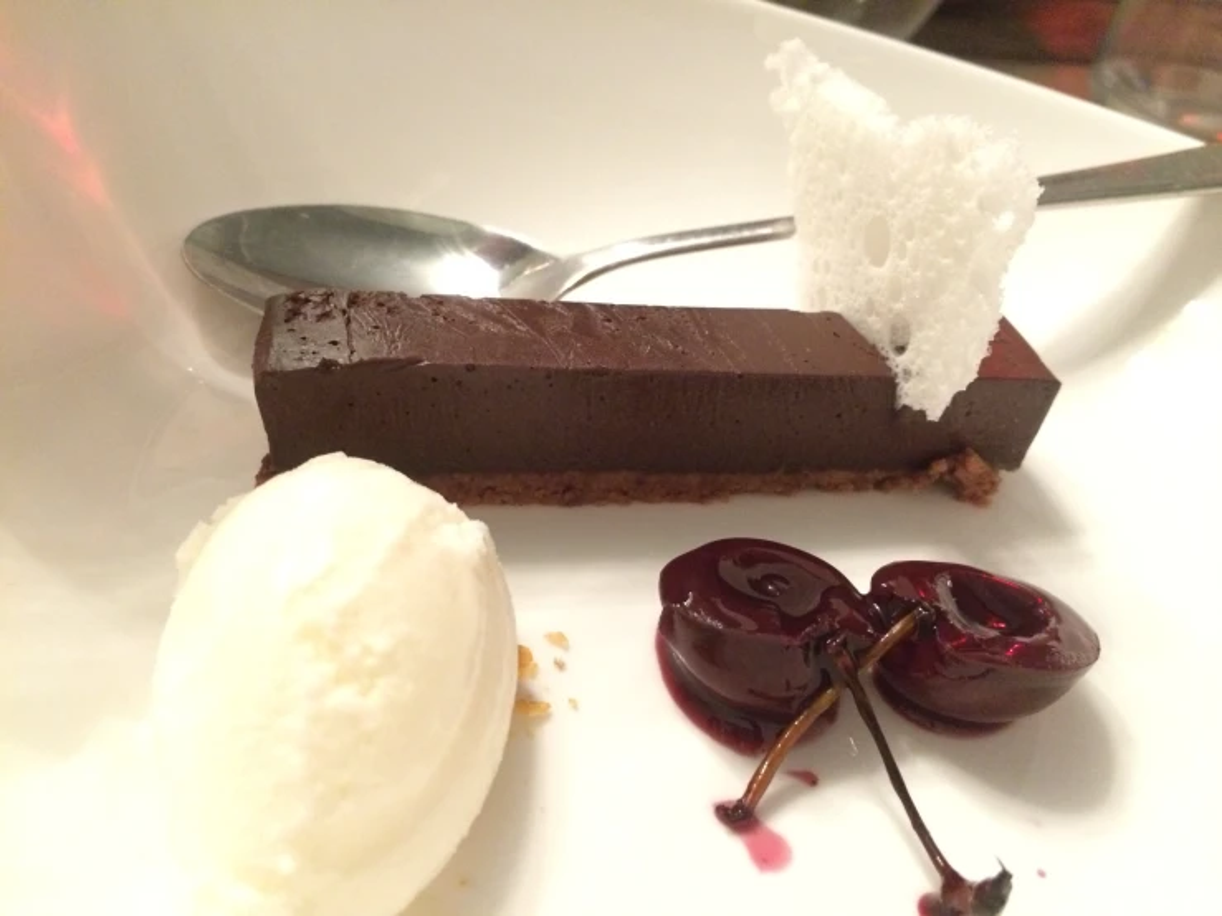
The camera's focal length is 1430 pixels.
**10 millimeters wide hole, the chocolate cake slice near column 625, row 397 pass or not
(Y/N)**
N.

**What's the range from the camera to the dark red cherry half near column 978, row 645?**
148 millimeters.

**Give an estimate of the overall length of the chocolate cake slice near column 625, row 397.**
95 millimeters.

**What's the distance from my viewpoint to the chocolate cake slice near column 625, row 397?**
171 millimeters.

